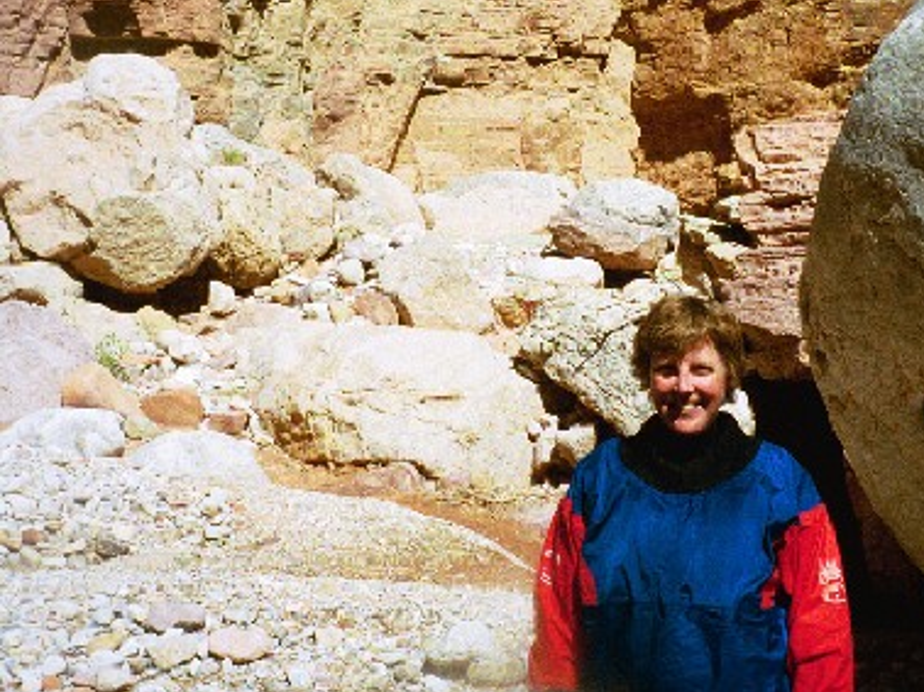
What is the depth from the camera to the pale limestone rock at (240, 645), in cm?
308.6
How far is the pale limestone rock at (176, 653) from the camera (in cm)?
303.4
